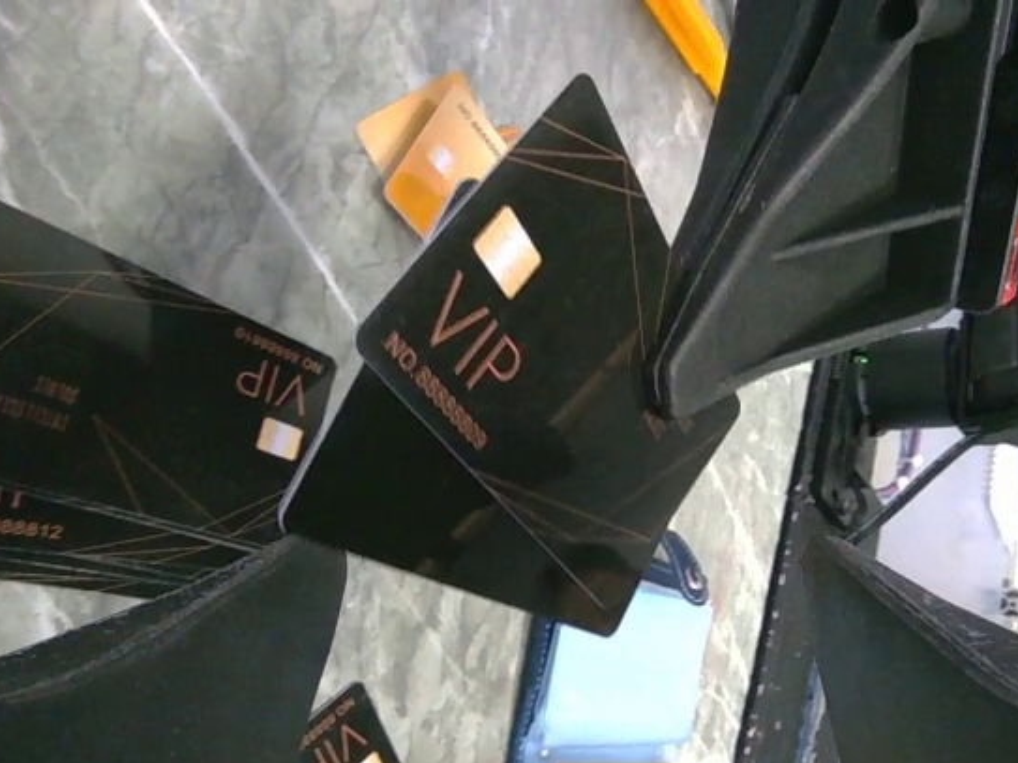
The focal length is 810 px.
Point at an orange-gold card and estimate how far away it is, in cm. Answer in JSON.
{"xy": [454, 154], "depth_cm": 26.0}
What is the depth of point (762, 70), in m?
0.157
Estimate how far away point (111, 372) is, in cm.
17.6
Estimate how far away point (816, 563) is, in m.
0.141
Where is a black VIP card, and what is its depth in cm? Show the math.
Pixel: (94, 392)
Opposite edges: (67, 502), (166, 280)
Apparent size = √((166 - 67)² + (502 - 280)²) = 243 px
Real size ≈ 5.4 cm
Depth = focal length · real size / apparent size = 810 · 5.4 / 243 = 18.0 cm
